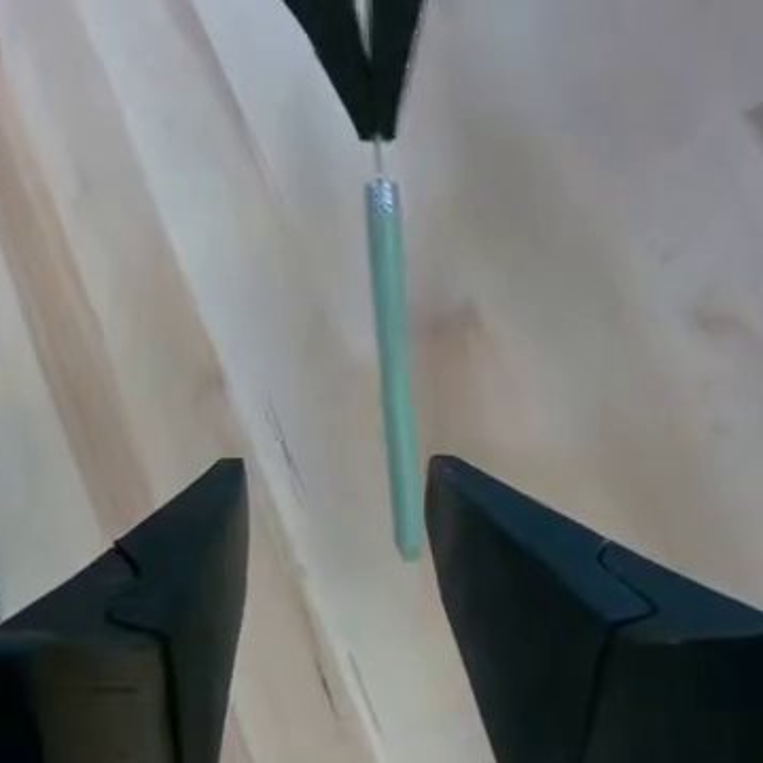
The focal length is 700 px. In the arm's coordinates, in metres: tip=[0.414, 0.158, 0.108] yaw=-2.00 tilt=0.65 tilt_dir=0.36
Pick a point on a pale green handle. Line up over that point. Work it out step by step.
Pale green handle: at (382, 191)
Where the gripper would land: (499, 466)
Error right in the image ≈ -0.021 m
Error up in the image ≈ 0.074 m
Image right, in the arm's axes = (cos(yaw), sin(yaw)) = (cos(-2.00), sin(-2.00)) = (-0.416, -0.909)
Image up, in the arm's axes = (-sin(yaw), cos(yaw)) = (0.909, -0.416)
Move = error right × image right + error up × image up = -0.021 × (-0.416, -0.909) + 0.074 × (0.909, -0.416) = (0.076, -0.012) m
Goal = tip + move = (0.414, 0.158) + (0.076, -0.012) = (0.490, 0.146) m
Distance to move = √(0.076² + (-0.012)²) = 0.077 m
Lined up before the move (within 0.02 m)? 0.077 ≥ 0.02, so no
